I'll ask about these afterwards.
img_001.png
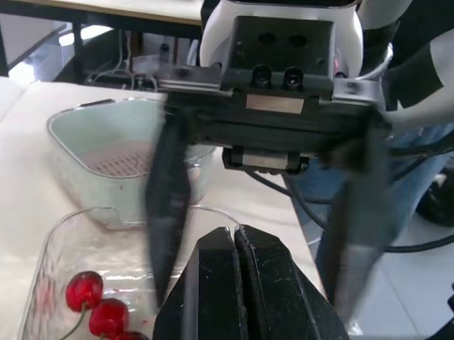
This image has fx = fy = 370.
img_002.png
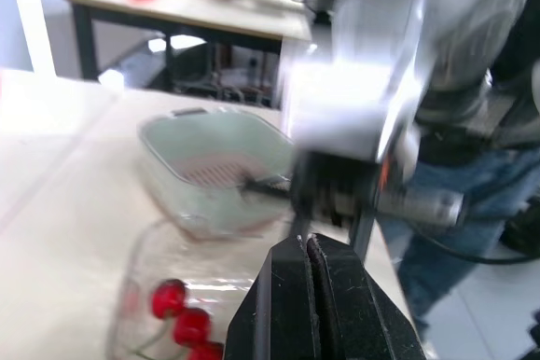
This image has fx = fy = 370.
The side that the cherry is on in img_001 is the left.
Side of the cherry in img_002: left.
